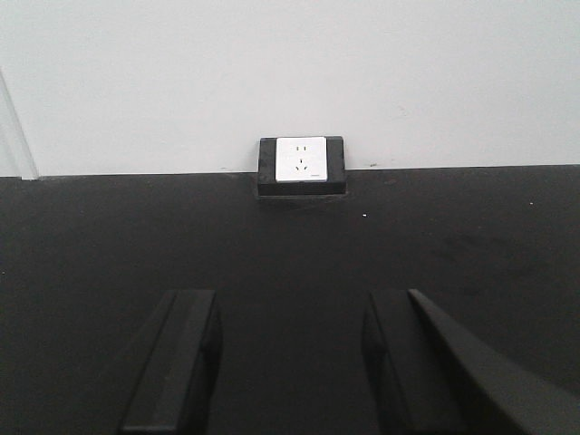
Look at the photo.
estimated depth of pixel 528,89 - 73.9 centimetres.
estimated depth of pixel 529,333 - 48.2 centimetres.
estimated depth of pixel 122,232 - 67.9 centimetres.
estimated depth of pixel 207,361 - 10.0 centimetres.
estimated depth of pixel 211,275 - 58.4 centimetres.
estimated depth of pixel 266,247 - 63.2 centimetres.
